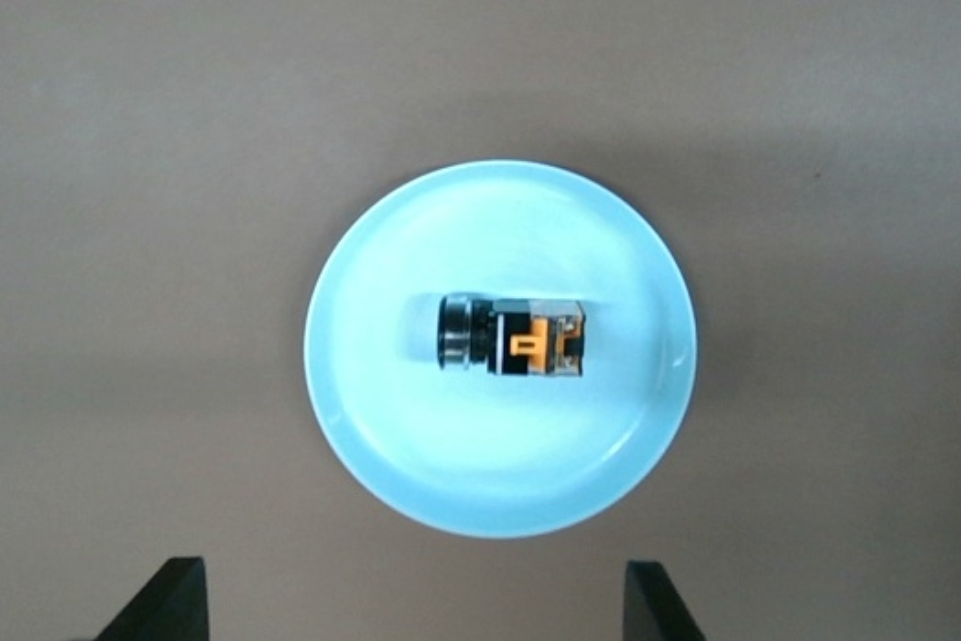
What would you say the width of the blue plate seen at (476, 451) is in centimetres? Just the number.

18

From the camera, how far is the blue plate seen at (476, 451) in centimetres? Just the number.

36

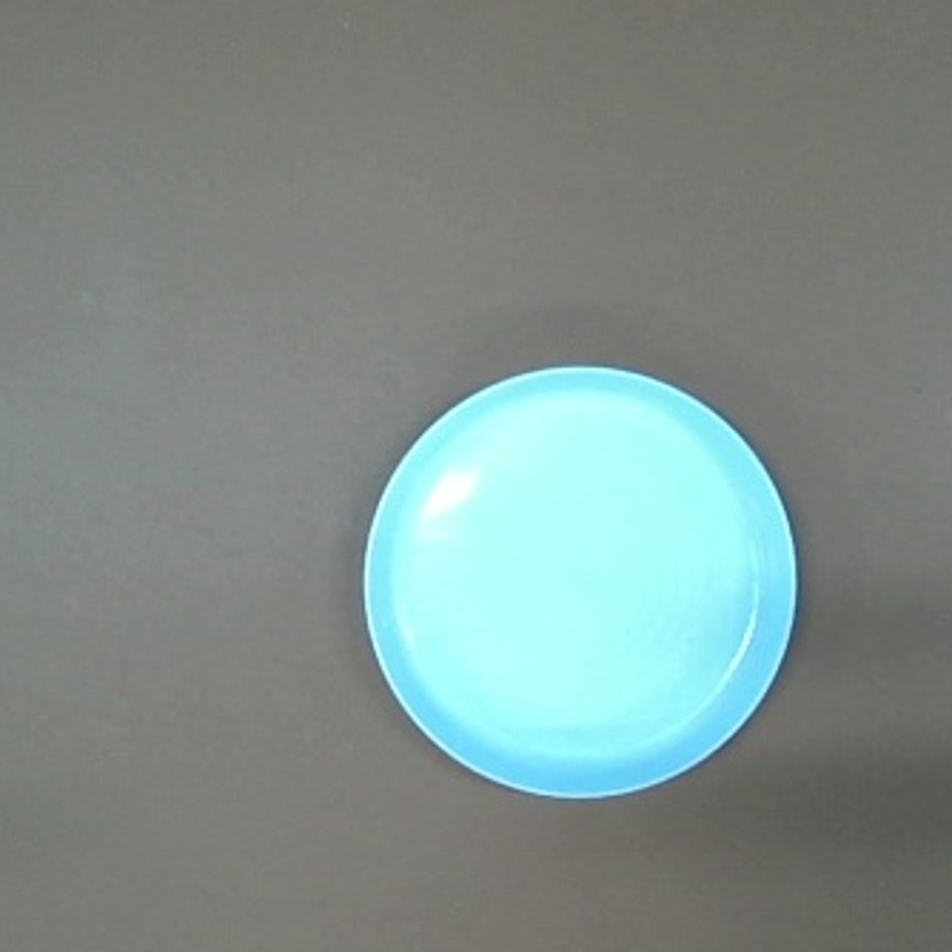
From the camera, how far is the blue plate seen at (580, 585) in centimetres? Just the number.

49

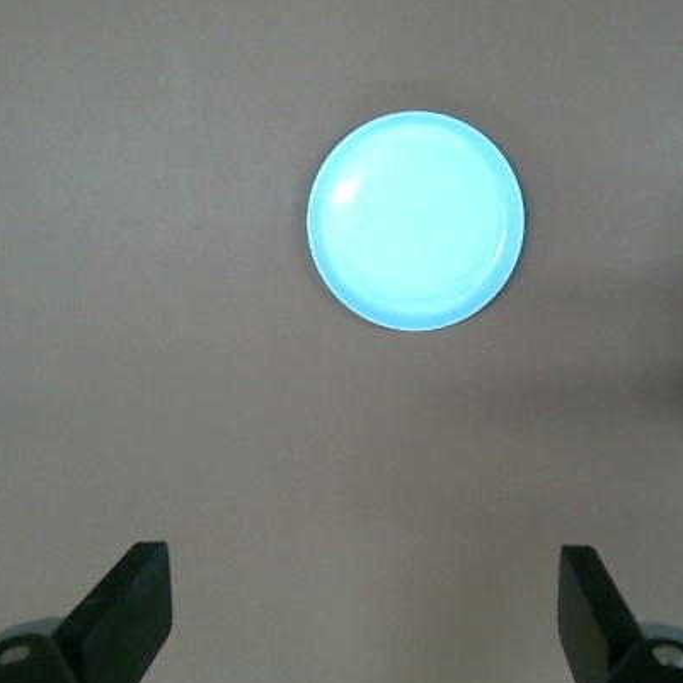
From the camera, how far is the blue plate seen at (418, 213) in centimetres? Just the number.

58

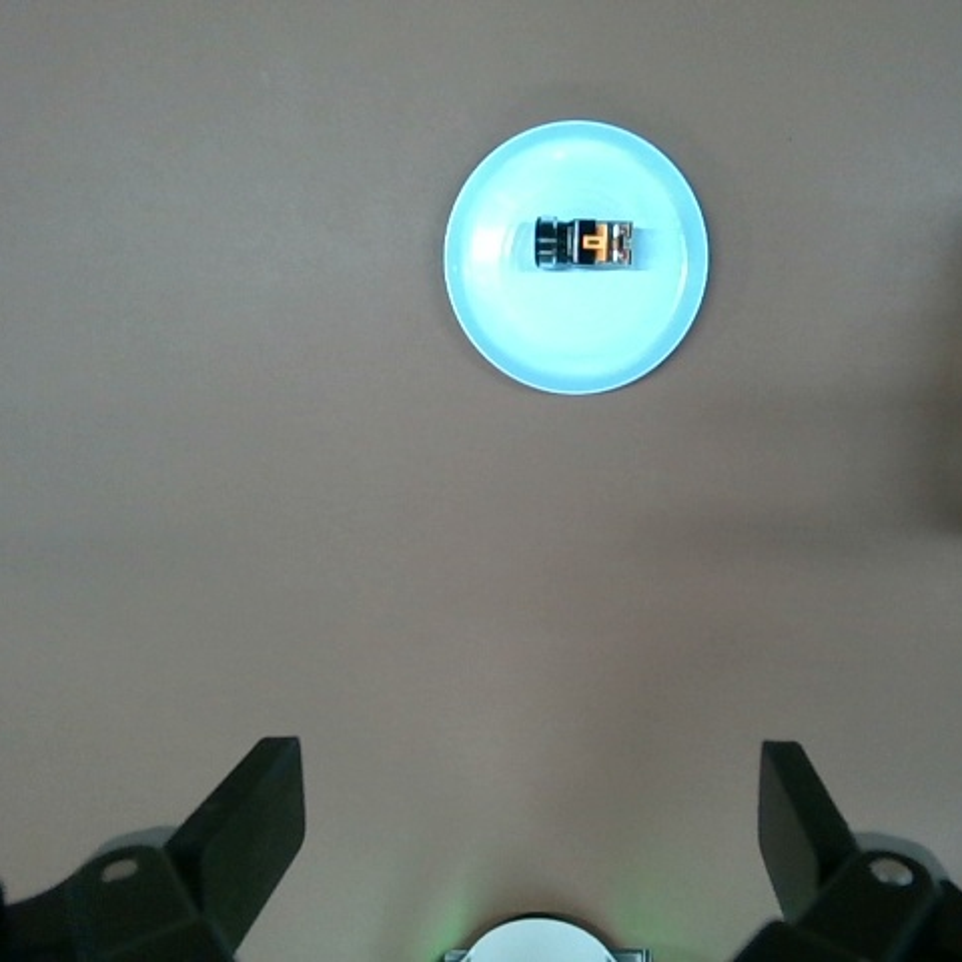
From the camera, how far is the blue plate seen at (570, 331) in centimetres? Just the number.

57

